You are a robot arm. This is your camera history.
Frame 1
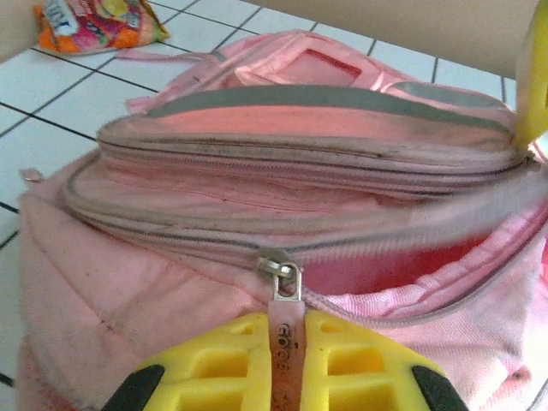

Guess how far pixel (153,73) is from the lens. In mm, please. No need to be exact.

423 millimeters.

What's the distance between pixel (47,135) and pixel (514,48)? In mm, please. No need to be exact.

651 millimeters.

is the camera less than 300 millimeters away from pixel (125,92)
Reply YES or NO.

NO.

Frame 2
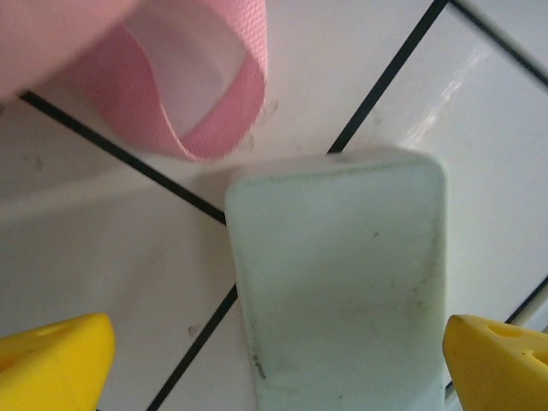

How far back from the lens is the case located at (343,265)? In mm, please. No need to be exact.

99 millimeters.

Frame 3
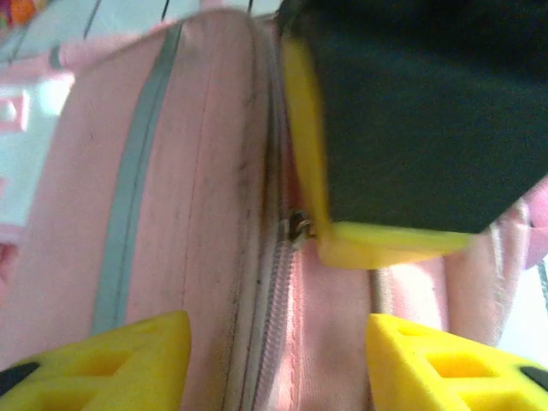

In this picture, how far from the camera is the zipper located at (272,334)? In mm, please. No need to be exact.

98 millimeters.

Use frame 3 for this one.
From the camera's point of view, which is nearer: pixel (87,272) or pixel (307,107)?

Pixel (307,107).

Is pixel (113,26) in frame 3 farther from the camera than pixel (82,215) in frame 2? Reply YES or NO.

YES.

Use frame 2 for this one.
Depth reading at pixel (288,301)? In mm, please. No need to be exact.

102 millimeters.

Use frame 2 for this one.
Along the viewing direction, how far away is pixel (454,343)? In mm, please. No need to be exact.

90 millimeters.

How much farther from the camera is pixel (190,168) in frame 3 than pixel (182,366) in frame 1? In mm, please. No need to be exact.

68 millimeters.

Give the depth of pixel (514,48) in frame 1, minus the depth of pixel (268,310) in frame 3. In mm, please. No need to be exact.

421 millimeters.

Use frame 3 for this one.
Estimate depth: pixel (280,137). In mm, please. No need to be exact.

118 millimeters.

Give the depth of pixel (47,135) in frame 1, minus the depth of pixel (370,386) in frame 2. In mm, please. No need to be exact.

227 millimeters.

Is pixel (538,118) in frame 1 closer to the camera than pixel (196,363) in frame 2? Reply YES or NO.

YES.

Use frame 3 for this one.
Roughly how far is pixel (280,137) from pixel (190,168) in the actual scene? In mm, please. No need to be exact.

39 millimeters.

